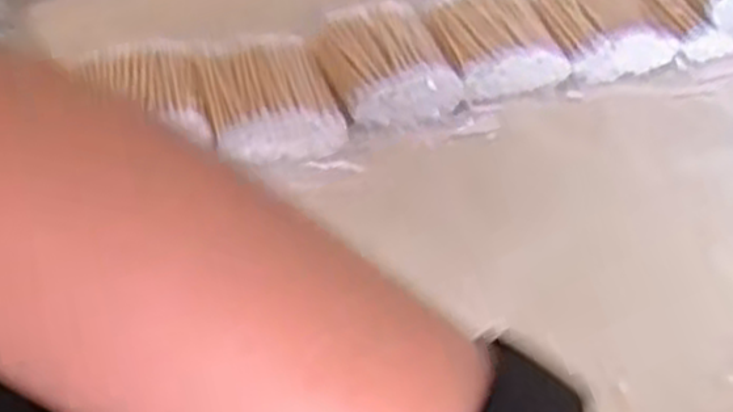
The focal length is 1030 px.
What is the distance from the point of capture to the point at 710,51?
552 mm

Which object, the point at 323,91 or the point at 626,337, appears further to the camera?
the point at 323,91

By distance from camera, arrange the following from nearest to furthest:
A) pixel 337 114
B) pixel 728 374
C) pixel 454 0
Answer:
pixel 728 374
pixel 337 114
pixel 454 0

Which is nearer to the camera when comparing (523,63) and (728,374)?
(728,374)

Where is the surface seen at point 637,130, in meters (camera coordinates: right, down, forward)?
(0.140, -0.039, 0.532)

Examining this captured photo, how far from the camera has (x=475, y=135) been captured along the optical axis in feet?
1.69

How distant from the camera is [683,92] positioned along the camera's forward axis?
54.3cm

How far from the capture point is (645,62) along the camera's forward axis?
0.56 m

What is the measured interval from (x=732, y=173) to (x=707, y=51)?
7.5cm

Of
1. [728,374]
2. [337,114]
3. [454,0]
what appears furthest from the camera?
[454,0]

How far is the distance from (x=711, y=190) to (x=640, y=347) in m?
0.10

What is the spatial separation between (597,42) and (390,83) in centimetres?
11.8

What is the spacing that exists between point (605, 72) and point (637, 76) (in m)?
0.02

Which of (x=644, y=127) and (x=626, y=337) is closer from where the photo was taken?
(x=626, y=337)

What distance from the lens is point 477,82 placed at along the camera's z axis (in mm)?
532

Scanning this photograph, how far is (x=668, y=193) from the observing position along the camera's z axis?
0.51 metres

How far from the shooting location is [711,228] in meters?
0.50

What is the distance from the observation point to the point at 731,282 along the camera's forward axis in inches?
18.82

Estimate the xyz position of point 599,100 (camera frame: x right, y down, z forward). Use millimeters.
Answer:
(123, -56, 541)

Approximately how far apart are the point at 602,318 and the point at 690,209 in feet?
0.27

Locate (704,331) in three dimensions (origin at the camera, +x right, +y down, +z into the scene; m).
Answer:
(0.152, 0.056, 0.463)

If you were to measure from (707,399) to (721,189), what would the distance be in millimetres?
122

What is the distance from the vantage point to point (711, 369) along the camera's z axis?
44.9 centimetres
